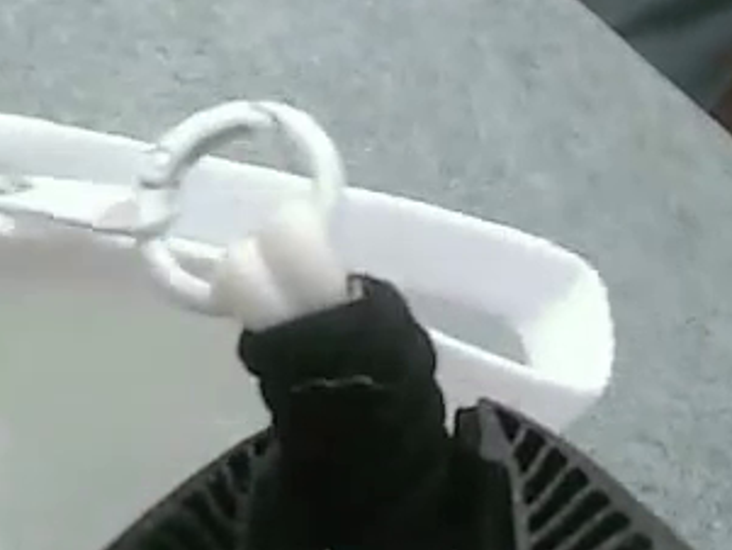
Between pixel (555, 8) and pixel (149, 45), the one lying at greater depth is pixel (555, 8).
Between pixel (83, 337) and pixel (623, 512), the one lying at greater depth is pixel (83, 337).
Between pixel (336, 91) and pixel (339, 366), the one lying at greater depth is pixel (336, 91).
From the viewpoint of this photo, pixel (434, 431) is 12 cm away.
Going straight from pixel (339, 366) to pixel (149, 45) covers 34 cm.
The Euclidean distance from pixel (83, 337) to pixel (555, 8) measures 39 cm.
